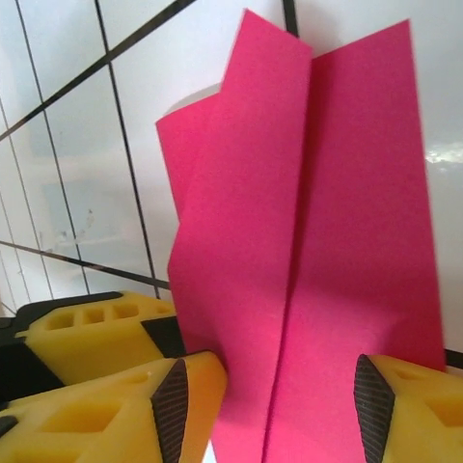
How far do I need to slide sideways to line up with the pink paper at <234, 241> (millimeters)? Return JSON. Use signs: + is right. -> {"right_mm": -11}
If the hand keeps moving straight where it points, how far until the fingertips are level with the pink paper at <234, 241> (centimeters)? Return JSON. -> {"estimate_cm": 3.3}
